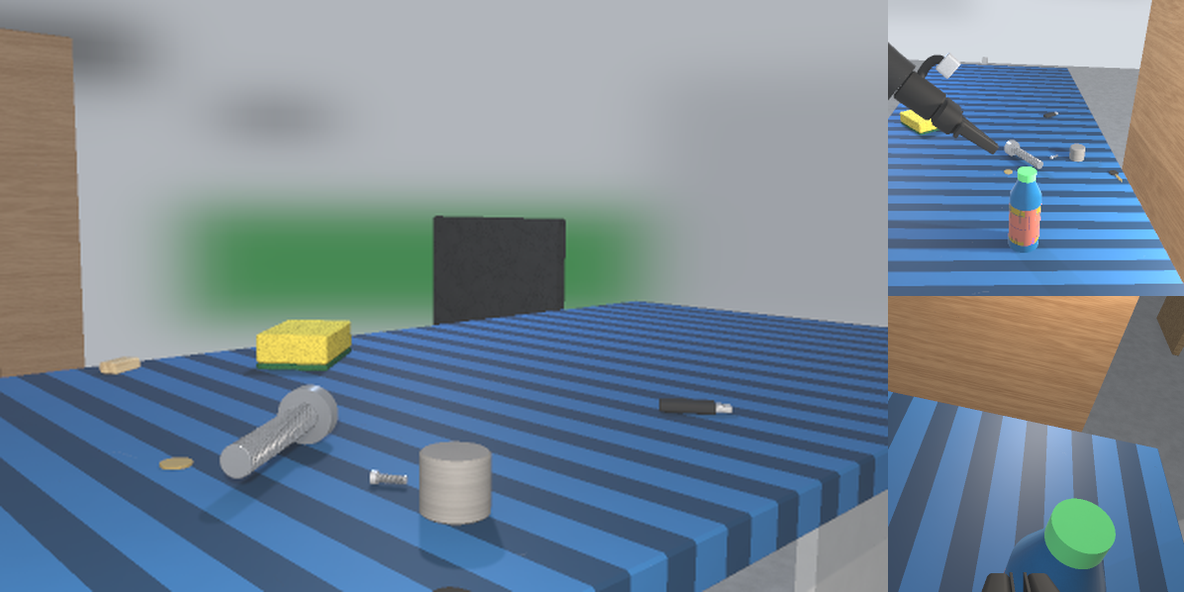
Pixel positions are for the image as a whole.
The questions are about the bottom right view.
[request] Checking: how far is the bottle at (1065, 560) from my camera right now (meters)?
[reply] Somewhere near 0.180 meters.
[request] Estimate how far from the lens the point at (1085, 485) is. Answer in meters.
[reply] Around 0.409 meters.
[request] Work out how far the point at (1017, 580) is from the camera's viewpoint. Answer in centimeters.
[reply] The point at (1017, 580) sits about 19.9 centimeters away.
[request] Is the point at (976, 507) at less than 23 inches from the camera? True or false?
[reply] true
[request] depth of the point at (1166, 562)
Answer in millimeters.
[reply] Roughly 364 millimeters.
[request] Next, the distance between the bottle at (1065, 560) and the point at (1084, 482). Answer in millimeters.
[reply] Straight line: 236 millimeters.
